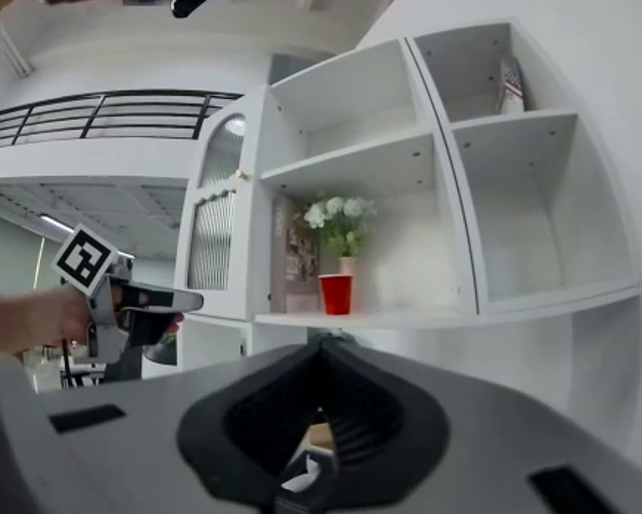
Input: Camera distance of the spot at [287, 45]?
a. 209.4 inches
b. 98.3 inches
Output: b. 98.3 inches
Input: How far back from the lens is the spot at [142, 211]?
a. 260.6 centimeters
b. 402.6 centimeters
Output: a. 260.6 centimeters
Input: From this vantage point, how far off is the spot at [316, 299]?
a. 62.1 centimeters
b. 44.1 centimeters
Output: a. 62.1 centimeters
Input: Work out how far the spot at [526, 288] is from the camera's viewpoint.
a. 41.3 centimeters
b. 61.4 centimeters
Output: a. 41.3 centimeters
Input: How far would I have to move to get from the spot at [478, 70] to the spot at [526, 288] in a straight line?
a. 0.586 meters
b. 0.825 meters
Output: a. 0.586 meters
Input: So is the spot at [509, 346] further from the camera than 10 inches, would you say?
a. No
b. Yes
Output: b. Yes
